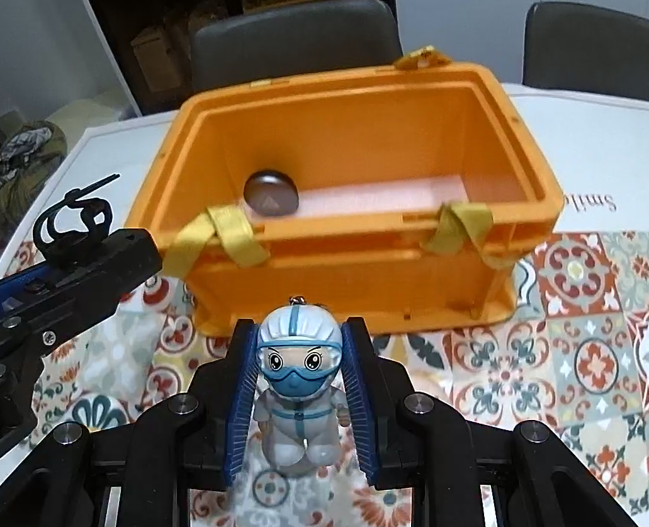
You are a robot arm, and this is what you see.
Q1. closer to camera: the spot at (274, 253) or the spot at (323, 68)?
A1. spot at (274, 253)

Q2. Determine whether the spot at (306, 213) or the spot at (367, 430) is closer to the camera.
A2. spot at (367, 430)

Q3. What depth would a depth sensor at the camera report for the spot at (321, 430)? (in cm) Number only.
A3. 11.0

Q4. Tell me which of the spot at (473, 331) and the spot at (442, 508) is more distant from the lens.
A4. spot at (473, 331)

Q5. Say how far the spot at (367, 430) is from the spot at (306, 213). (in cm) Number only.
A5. 34.7

